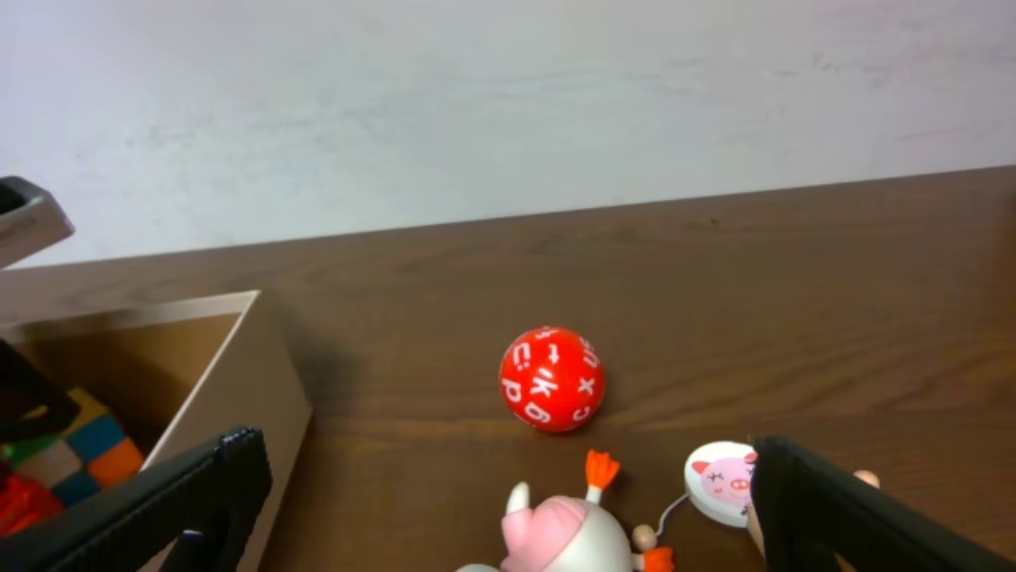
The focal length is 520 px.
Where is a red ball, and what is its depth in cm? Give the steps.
Location: (551, 371)
Endpoints: (552, 328), (552, 431)
Size in pixels = 431 - 328 = 103 px
Physical size: about 5.9 cm
Distance from the camera = focal length * physical size / size in pixels = 520 * 5.9 / 103 = 29.8 cm
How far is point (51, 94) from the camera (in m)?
0.555
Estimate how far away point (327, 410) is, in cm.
36.4
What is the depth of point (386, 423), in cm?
34.6
